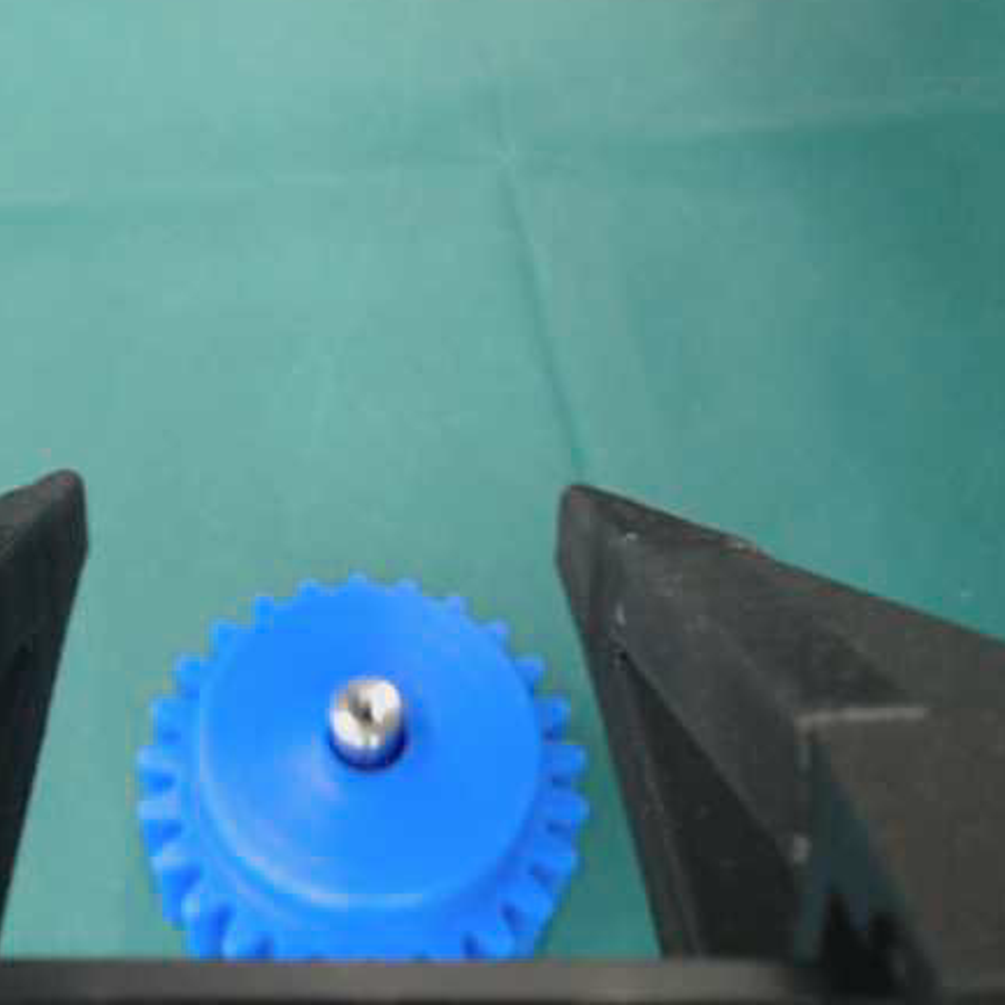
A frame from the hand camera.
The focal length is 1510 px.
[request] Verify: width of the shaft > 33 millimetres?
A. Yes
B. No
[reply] B
